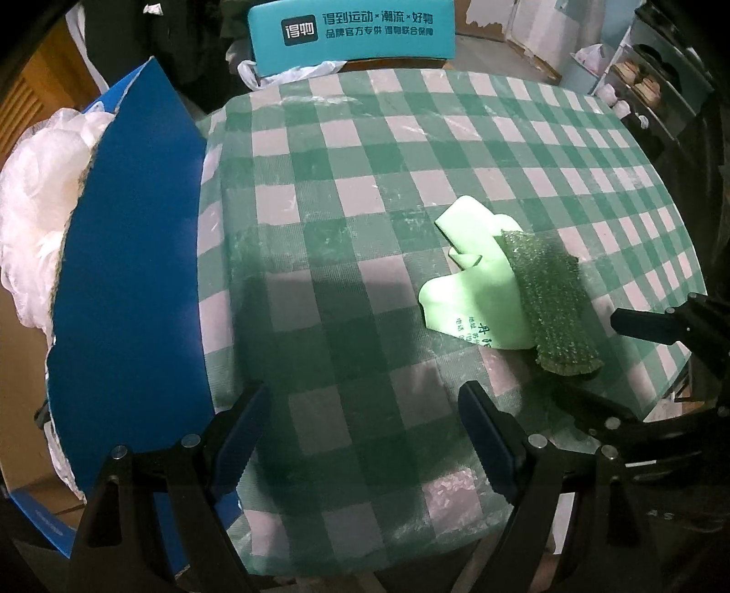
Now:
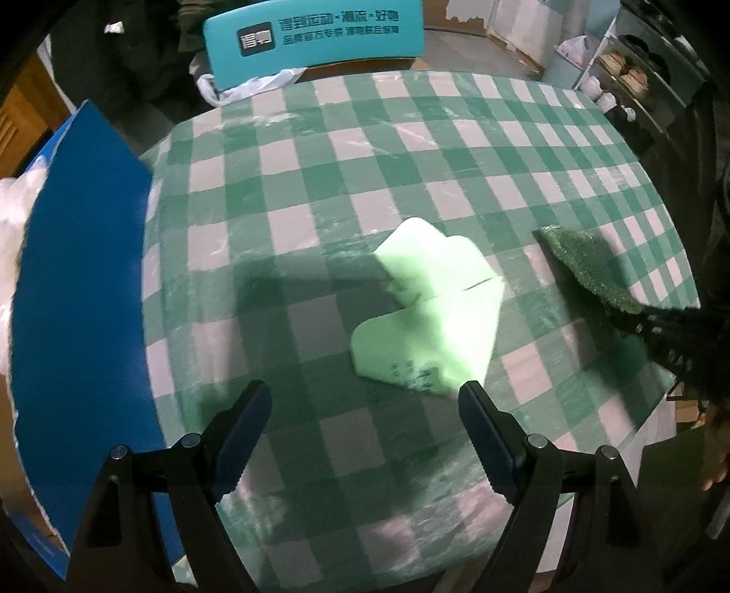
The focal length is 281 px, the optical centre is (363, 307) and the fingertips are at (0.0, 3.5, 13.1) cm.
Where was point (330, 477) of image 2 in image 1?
[397, 430]
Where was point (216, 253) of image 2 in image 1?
[285, 211]
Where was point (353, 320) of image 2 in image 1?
[420, 279]
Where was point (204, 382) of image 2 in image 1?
[273, 329]
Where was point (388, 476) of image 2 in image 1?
[454, 428]
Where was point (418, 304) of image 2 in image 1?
[479, 267]
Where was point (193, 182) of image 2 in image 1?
[256, 148]
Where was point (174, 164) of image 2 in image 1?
[235, 132]
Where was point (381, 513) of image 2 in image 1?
[441, 469]
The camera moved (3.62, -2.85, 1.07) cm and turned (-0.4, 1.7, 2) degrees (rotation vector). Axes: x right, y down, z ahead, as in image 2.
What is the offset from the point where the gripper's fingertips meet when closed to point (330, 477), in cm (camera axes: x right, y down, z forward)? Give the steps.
Same point in image 1: (397, 430)
Lens distortion: too large to triangulate
Estimated depth ≈ 13.6 cm
Right of the camera ≈ -1.9 cm
Down from the camera ≈ 9.6 cm
From the fingertips = (right, down, depth) - fingertips = (-1.9, 9.6, 13.6) - (0.0, 3.5, 13.1) = (-1.9, 6.1, 0.5) cm
If I closed now, would that point be between the fingertips? no
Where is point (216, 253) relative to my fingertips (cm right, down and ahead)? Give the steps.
Same point in image 1: (285, 211)
Lens distortion: too large to triangulate
Estimated depth ≈ 16.3 cm
Right of the camera ≈ -9.7 cm
Down from the camera ≈ -3.5 cm
From the fingertips = (right, down, depth) - fingertips = (-9.7, -3.5, 16.3) - (0.0, 3.5, 13.1) = (-9.7, -7.0, 3.2) cm
If I closed now, would that point be between the fingertips? no
